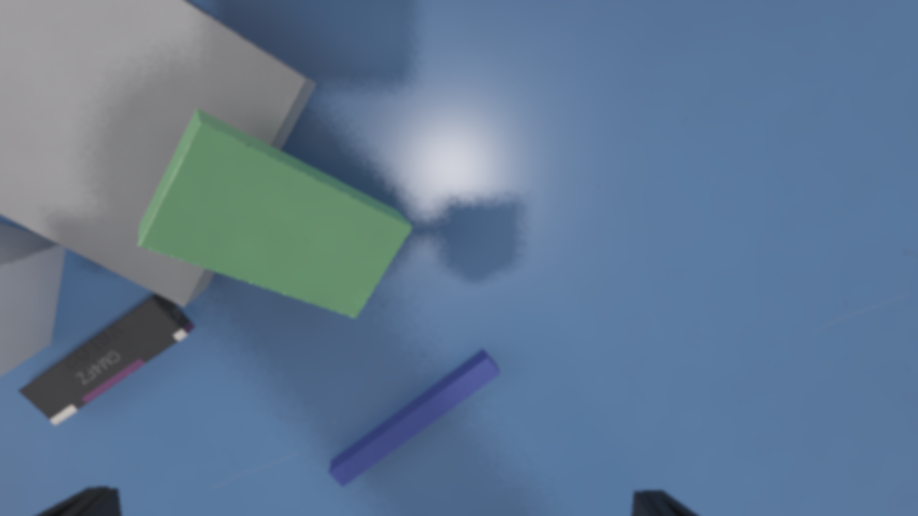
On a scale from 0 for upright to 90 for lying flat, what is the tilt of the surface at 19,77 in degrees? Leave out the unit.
90
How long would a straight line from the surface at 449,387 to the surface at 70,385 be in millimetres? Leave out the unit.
167
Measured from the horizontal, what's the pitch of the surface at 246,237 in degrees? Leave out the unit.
25
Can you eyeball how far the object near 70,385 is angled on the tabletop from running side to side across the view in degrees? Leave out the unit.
33
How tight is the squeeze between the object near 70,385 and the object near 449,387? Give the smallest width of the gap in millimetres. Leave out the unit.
93
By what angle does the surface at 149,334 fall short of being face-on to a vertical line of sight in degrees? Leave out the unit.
0
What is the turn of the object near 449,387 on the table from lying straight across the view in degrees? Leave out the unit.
37
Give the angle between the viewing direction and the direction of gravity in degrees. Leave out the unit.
16
